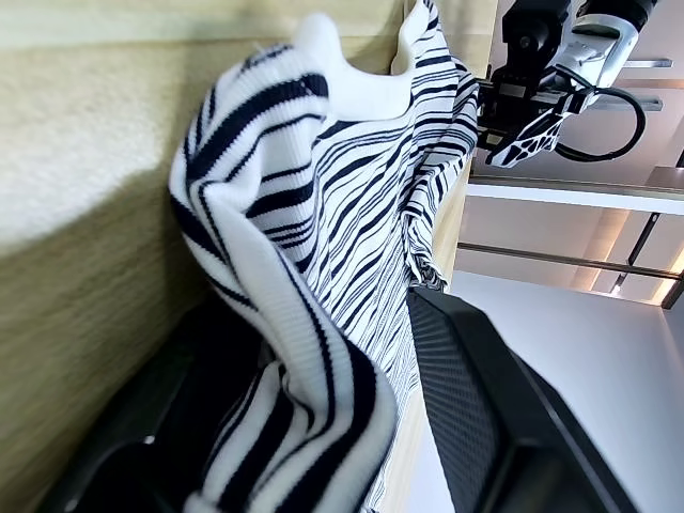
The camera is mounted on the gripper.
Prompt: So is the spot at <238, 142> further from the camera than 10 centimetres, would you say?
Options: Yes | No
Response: No

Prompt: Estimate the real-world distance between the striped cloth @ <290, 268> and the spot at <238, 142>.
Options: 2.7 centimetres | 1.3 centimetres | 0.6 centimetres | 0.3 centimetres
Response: 2.7 centimetres

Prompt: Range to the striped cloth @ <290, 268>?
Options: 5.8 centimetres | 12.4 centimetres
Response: 5.8 centimetres

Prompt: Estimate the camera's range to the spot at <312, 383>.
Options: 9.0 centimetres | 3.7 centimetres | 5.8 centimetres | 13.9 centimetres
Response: 5.8 centimetres

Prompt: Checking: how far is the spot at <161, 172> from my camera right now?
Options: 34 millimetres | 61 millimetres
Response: 61 millimetres

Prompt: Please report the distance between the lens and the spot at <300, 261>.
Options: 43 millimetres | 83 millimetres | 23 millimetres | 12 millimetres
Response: 83 millimetres

